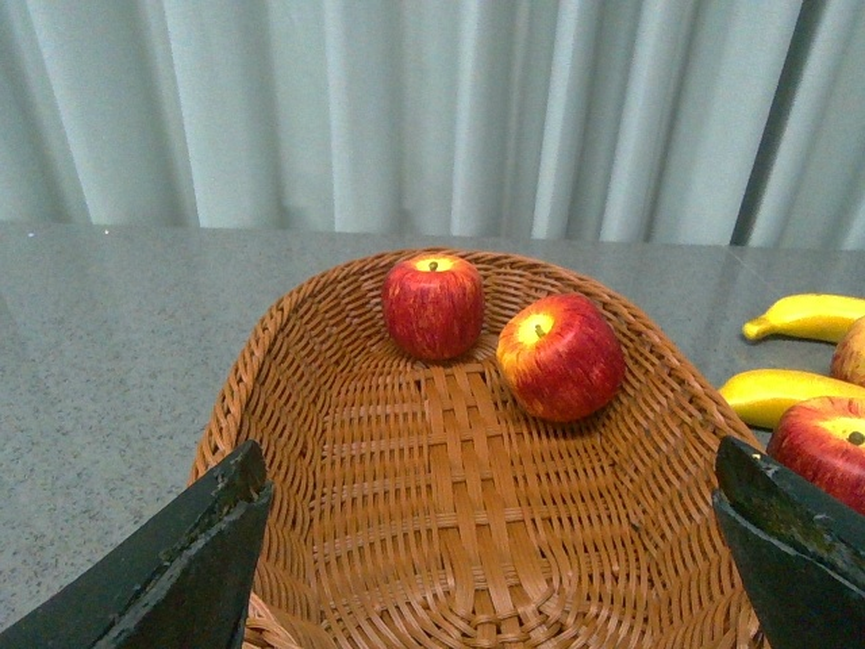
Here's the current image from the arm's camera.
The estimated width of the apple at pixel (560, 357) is 0.065 meters.
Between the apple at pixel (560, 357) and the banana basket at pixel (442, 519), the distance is 0.101 meters.
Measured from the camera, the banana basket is 0.259 meters away.
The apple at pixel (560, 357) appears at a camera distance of 0.282 meters.
